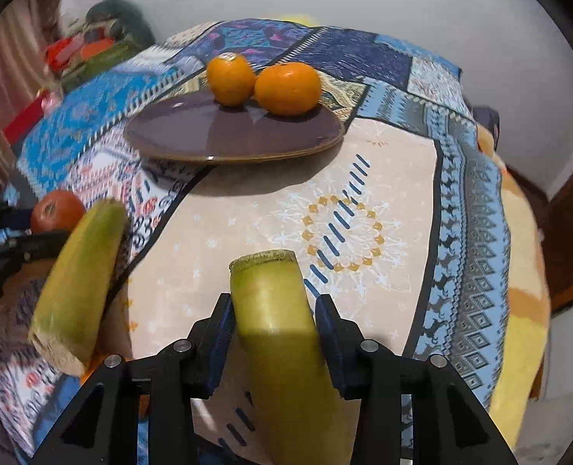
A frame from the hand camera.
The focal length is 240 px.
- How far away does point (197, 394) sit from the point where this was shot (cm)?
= 5.9
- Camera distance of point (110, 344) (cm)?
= 9.6
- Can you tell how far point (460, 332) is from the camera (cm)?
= 11.0
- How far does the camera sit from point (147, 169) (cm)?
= 17.1
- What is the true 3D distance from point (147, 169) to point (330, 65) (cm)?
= 30.1
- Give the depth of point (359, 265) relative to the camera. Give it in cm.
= 13.4
